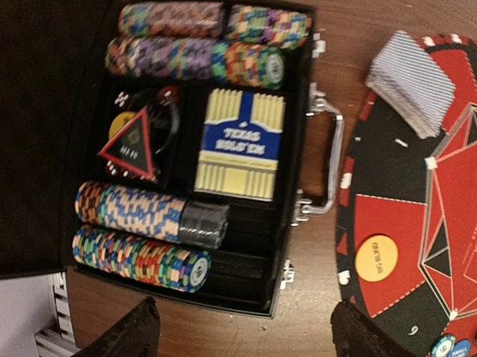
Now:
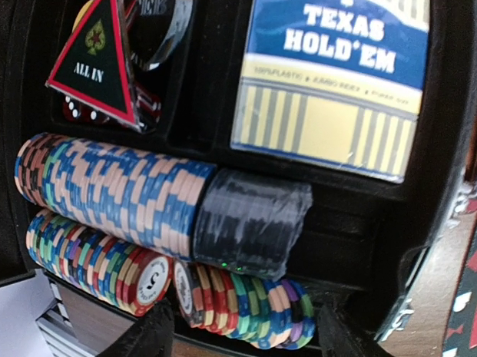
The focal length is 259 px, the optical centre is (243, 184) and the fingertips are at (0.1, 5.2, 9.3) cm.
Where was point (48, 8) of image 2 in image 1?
[100, 111]
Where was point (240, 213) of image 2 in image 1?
[198, 216]
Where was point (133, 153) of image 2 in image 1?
[151, 191]
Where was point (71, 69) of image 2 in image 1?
[117, 150]
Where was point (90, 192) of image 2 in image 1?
[130, 208]
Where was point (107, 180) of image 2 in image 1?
[140, 203]
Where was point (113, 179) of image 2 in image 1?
[143, 202]
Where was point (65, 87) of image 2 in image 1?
[113, 158]
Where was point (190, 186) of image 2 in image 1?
[178, 205]
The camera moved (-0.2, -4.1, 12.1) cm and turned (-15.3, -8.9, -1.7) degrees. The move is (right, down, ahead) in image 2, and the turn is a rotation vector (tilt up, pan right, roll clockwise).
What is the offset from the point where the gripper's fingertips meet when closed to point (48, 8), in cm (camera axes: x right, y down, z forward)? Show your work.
Same point in image 1: (100, 111)
Lens distortion: too large to triangulate
Estimated depth ≈ 8.3 cm
Right of the camera ≈ -9.8 cm
Down from the camera ≈ -8.9 cm
From the fingertips = (right, down, depth) - fingertips = (-9.8, -8.9, 8.3) - (0.1, 5.2, 9.3) = (-9.9, -14.1, -1.0) cm
Between the fingers? no
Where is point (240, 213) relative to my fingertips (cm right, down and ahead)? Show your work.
Same point in image 1: (198, 216)
Lens distortion: small
With the camera's turn undone = (198, 216) rotated by (15.3, 8.9, 1.7) degrees = (239, 146)
Parallax in y = 146 - 213 = -67 px
Pixels from centre = 146 - 184 = -38 px
Depth = (focal length * move down - pixels from centre * move ahead) / parallax = (259 * (-4.1) - (-38) * 12.1) / (-67) = (-1061.9 - (-459.8)) / (-67) = -602.1 / (-67) = 9.0 cm
Right of the camera = (x - centre x) * depth / focal length = (240 - 243) * 9.0 / 259 = -0.1 cm
Down from the camera = (y - centre y) * depth / focal length = (213 - 184) * 9.0 / 259 = 1.0 cm
From the fingertips = (right, down, depth) - fingertips = (-0.1, 1.0, 9.0) - (0.1, 5.2, 9.3) = (-0.2, -4.2, -0.3) cm
Between the fingers? no
